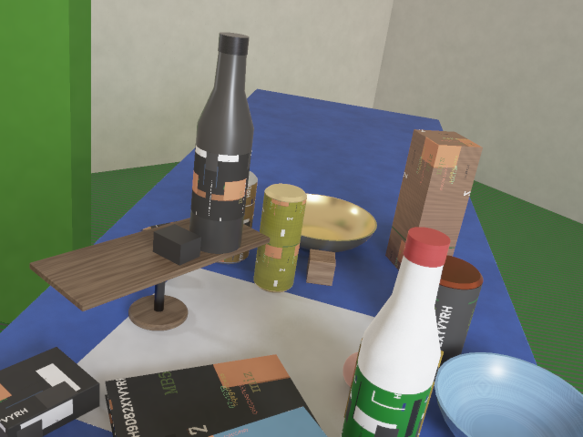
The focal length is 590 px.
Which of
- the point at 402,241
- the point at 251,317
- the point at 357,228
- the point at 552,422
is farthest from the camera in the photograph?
the point at 357,228

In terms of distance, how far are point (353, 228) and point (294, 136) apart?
55.4 cm

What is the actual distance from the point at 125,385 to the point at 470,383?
346mm

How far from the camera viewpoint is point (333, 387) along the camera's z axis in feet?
1.99

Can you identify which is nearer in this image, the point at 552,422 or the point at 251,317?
the point at 552,422

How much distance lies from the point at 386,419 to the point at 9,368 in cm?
33.5

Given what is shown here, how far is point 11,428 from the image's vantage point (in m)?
0.47

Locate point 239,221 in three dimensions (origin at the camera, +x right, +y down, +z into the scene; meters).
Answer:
(-0.058, 0.004, 0.651)

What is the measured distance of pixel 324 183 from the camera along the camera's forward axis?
116.3 centimetres

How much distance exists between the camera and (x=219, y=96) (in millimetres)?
594

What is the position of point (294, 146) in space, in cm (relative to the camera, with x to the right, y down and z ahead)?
(0.7, -16.9, 136.6)

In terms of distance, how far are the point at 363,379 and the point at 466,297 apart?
22.1cm

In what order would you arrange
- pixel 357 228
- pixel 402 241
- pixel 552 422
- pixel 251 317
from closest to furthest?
1. pixel 552 422
2. pixel 251 317
3. pixel 402 241
4. pixel 357 228

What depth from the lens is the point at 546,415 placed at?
0.59 metres

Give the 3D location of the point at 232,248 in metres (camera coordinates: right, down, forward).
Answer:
(-0.066, 0.034, 0.659)

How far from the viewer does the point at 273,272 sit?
743 mm

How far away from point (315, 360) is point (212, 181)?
224 mm

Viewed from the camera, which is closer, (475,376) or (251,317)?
(475,376)

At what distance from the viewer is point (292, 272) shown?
0.76 meters

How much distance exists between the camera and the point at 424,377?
16.96 inches

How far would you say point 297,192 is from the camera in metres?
0.72

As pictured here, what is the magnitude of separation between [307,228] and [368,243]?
10.1 centimetres
